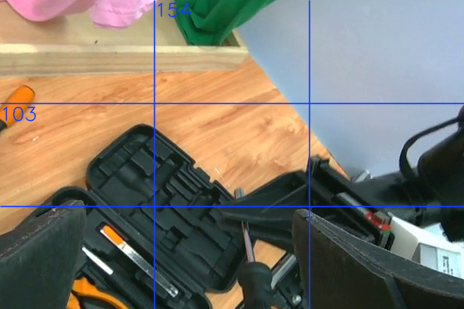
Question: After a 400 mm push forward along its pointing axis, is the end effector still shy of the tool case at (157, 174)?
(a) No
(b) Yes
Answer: (a) No

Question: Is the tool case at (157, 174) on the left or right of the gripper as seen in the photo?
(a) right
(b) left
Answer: (b) left

